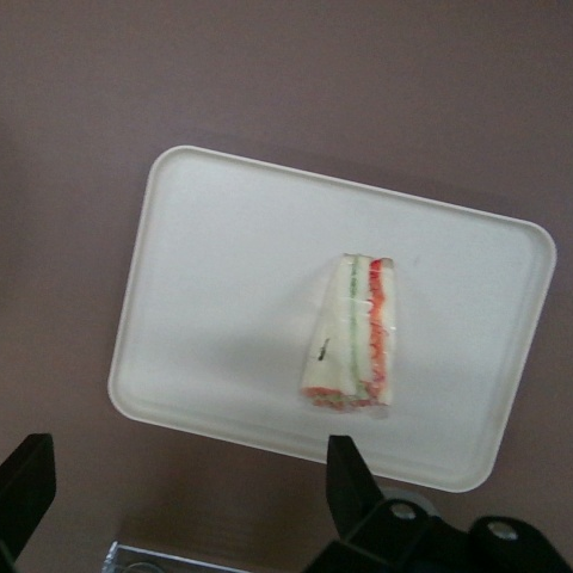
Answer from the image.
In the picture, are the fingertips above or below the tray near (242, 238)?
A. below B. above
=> A
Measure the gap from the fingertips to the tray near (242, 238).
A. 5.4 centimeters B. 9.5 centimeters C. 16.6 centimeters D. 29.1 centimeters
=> D
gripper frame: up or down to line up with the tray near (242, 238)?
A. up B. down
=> A
